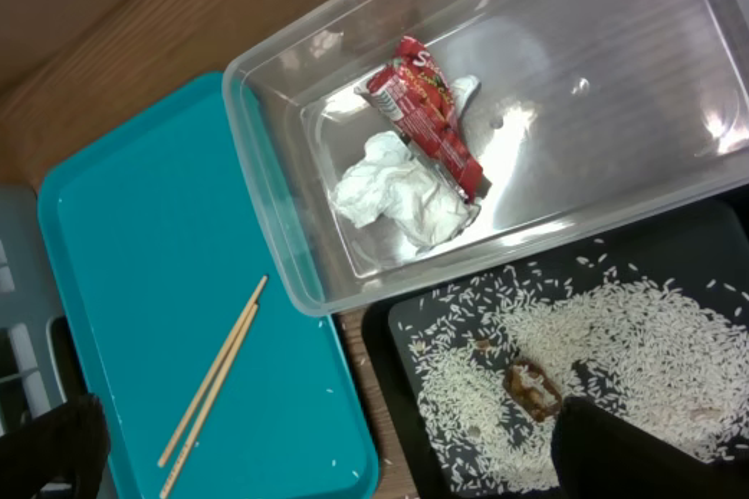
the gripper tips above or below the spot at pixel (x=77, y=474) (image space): above
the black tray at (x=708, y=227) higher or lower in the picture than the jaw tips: higher
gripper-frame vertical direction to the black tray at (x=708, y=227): down
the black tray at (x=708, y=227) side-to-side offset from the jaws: right by 0.247 m
